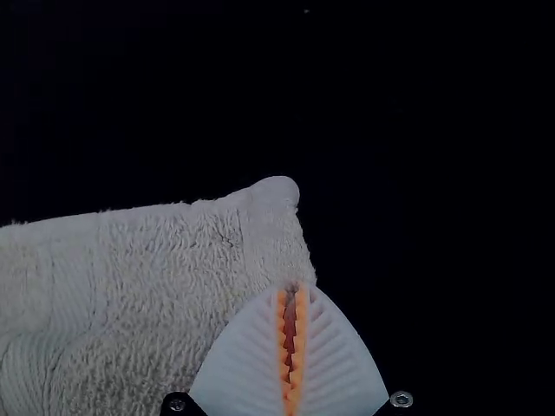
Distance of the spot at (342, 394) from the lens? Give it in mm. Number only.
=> 94
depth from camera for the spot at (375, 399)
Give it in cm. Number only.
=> 9.3
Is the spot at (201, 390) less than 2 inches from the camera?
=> no
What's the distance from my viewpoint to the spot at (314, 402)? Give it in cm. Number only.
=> 9.3
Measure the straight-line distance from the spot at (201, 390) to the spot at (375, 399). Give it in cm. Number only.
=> 3.7
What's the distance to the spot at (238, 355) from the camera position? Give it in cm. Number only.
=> 10.3
